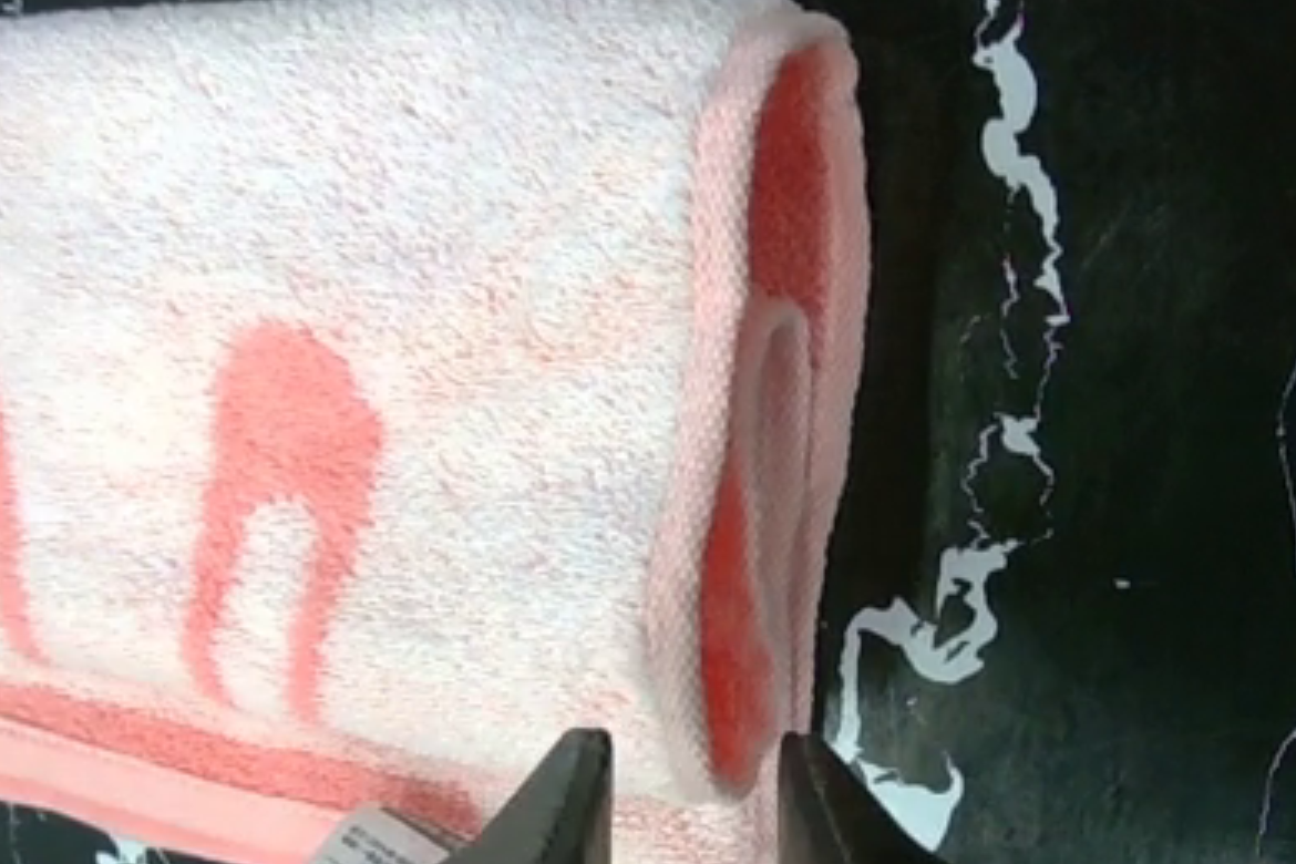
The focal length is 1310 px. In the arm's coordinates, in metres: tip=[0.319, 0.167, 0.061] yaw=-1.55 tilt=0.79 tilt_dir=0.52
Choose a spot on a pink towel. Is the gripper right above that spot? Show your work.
Pink towel: pixel (217, 417)
Going straight down, the gripper lands at: (783, 706)
Error right in the image ≈ -0.096 m
Error up in the image ≈ 0.037 m
Image right, in the arm's axes = (cos(yaw), sin(yaw)) = (cos(-1.55), sin(-1.55)) = (0.021, -1.000)
Image up, in the arm's axes = (-sin(yaw), cos(yaw)) = (1.000, 0.021)
Move = error right · image right + error up · image up = -0.096 · (0.021, -1.000) + 0.037 · (1.000, 0.021) = (0.035, 0.097) m
Goal = tip + move = (0.319, 0.167) + (0.035, 0.097) = (0.354, 0.264) m
Distance to move = √(0.035² + 0.097²) = 0.103 m
Lined up (within 0.02 m)? 0.103 ≥ 0.02, so no
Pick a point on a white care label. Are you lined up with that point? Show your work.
White care label: pixel (373, 855)
Going straight down, the gripper lands at: (783, 706)
Error right in the image ≈ -0.073 m
Error up in the image ≈ -0.033 m
Image right, in the arm's axes = (cos(yaw), sin(yaw)) = (cos(-1.55), sin(-1.55)) = (0.021, -1.000)
Image up, in the arm's axes = (-sin(yaw), cos(yaw)) = (1.000, 0.021)
Move = error right · image right + error up · image up = -0.073 · (0.021, -1.000) + (-0.033) · (1.000, 0.021) = (-0.035, 0.072) m
Goal = tip + move = (0.319, 0.167) + (-0.035, 0.072) = (0.284, 0.239) m
Distance to move = √((-0.035)² + 0.072²) = 0.080 m
Lined up (within 0.02 m)? 0.080 ≥ 0.02, so no
